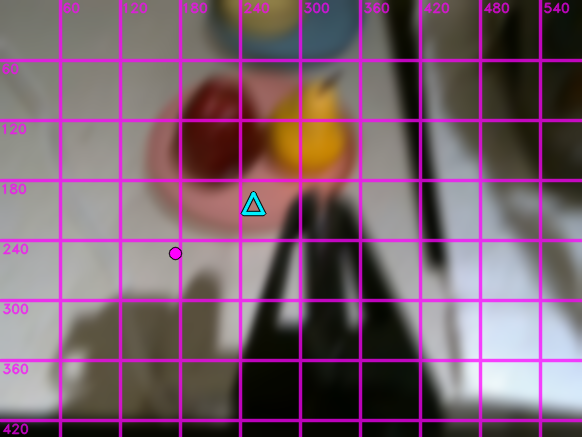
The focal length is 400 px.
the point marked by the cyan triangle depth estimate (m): 0.333
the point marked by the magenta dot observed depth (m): 0.308
